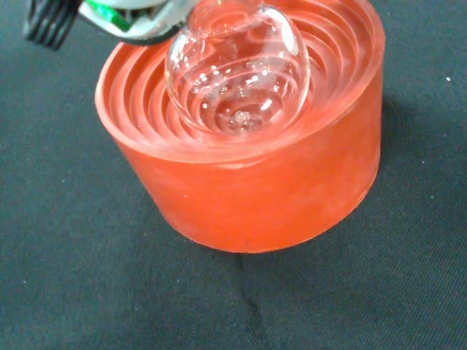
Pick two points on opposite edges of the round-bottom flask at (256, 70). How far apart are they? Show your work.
True size ≈ 4.8 cm
Endpoints: (165, 70), (309, 70)
Size in pixels = 309 − 165 = 144 px
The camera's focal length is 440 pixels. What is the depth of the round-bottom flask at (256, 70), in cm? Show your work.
Depth = focal length × true size ÷ size in pixels = 440 × 4.8 ÷ 144 = 14.7 cm
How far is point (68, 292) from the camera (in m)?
0.16
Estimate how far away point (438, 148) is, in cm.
16.6
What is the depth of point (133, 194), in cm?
18.8
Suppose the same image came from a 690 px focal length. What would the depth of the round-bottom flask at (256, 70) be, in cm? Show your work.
Depth = focal length × true size ÷ size in pixels = 690 × 4.8 ÷ 144 = 23.0 cm
